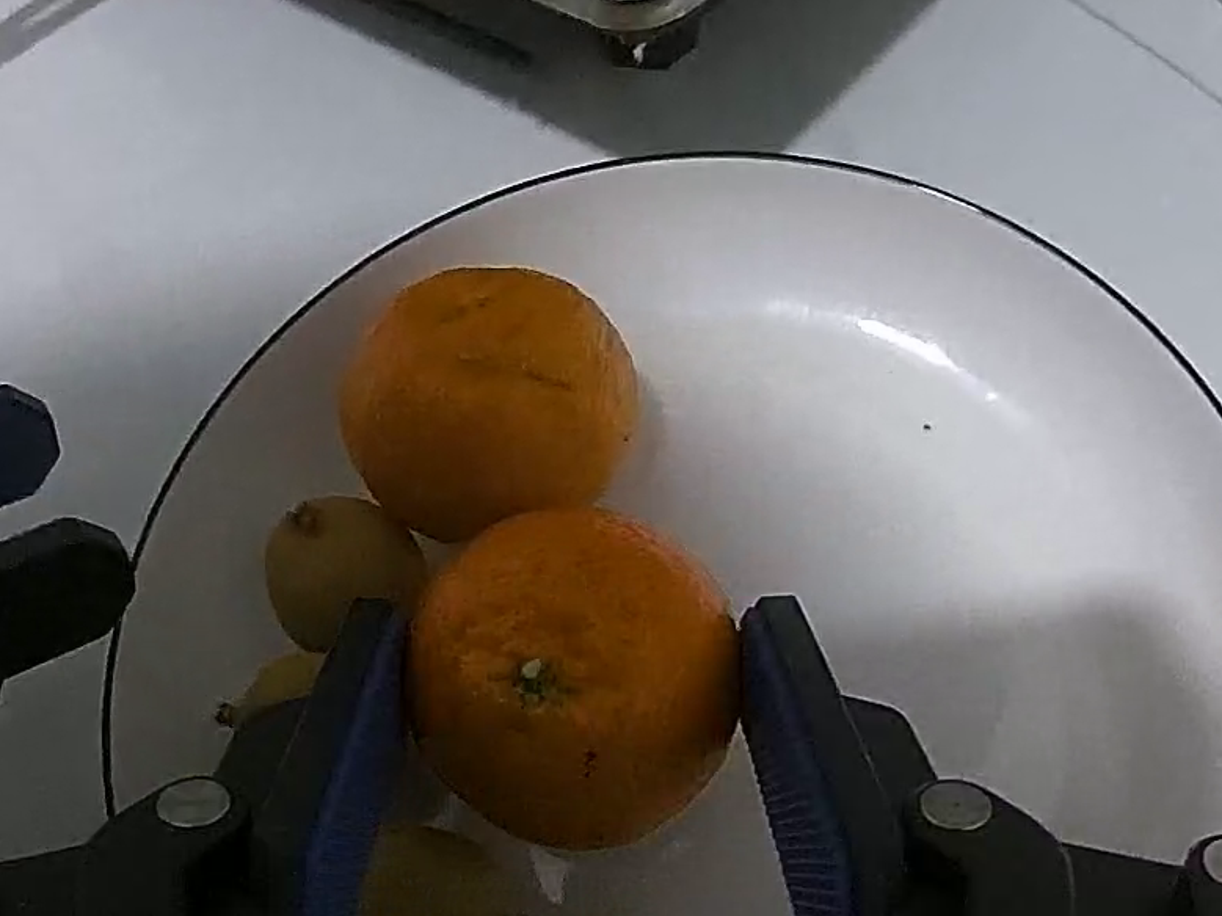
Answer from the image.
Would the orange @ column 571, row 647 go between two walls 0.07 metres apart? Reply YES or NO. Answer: YES
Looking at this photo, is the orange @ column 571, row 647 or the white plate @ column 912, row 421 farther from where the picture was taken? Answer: The white plate is further away.
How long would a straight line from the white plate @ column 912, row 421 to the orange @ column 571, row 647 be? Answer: I'd say 3.3 inches.
